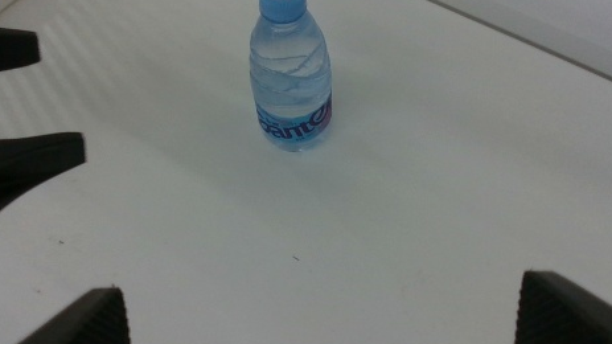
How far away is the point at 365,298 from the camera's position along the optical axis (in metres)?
0.461

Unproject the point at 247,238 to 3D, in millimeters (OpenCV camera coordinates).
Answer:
(-47, 54, 484)

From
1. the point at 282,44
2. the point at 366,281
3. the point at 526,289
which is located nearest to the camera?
the point at 526,289

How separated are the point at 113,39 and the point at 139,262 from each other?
0.774 ft

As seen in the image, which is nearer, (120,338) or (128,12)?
(120,338)

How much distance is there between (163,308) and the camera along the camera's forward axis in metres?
0.456

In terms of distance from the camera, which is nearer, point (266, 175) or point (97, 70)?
point (266, 175)

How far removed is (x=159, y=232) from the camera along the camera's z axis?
487 millimetres

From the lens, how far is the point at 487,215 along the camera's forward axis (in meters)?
0.497

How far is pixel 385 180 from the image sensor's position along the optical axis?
0.512 metres

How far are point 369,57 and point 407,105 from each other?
64mm

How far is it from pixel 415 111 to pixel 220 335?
26.2cm

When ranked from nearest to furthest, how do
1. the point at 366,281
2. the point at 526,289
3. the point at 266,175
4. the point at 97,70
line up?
the point at 526,289
the point at 366,281
the point at 266,175
the point at 97,70

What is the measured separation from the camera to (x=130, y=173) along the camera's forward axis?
512 millimetres

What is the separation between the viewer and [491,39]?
59.1 cm

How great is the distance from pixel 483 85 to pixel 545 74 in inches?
2.40

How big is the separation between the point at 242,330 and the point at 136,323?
0.081m

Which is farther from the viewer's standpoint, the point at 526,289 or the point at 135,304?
the point at 135,304

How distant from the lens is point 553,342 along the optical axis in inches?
4.07

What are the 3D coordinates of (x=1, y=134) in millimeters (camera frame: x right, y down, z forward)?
(-274, -34, 534)

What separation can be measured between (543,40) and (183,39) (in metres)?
0.378

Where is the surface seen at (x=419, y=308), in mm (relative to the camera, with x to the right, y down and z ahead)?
(87, 105, 458)

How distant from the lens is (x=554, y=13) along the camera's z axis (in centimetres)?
61.5
